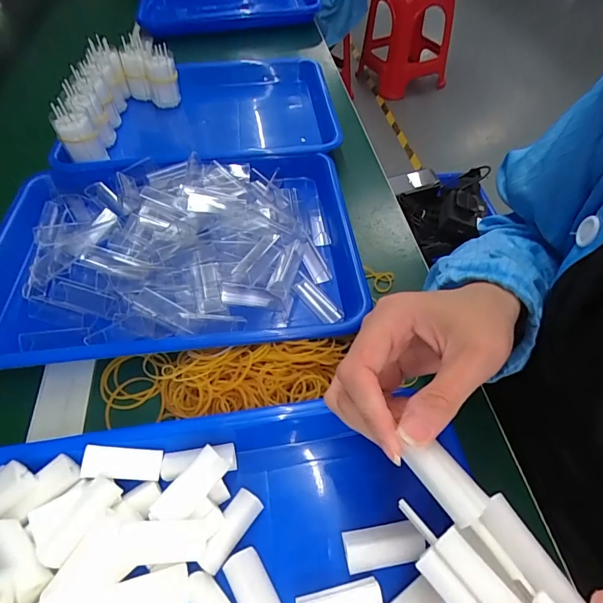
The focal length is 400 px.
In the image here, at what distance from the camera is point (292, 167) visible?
45.5 centimetres

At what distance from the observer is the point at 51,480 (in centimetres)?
24.1

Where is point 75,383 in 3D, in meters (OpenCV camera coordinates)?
(-0.175, 0.063, 0.310)

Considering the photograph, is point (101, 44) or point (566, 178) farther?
point (101, 44)

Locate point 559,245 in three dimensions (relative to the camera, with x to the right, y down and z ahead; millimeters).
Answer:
(199, -43, 308)

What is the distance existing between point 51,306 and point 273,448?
22.3 centimetres

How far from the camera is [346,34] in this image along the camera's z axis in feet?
6.18

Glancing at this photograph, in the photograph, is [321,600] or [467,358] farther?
[321,600]

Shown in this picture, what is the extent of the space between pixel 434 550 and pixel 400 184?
0.74 metres

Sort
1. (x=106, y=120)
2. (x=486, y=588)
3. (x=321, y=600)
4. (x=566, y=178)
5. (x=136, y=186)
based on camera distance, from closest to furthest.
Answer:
1. (x=486, y=588)
2. (x=321, y=600)
3. (x=566, y=178)
4. (x=136, y=186)
5. (x=106, y=120)

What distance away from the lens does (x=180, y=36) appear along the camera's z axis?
680mm

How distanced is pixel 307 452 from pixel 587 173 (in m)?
0.26

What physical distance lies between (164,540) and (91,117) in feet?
1.41

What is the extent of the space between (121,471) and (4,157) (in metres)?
0.72

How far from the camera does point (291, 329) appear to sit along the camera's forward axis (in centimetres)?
30.7

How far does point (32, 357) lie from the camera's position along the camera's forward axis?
29.1 cm

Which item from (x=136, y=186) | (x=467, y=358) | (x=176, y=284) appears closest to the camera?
(x=467, y=358)

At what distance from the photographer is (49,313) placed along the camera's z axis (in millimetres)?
335

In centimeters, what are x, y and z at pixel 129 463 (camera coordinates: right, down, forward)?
(-10.6, 10.0, 24.6)

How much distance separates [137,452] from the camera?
251 mm

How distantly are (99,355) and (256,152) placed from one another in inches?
10.73

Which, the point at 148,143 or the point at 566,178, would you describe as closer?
the point at 566,178

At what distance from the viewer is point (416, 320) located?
7.91 inches
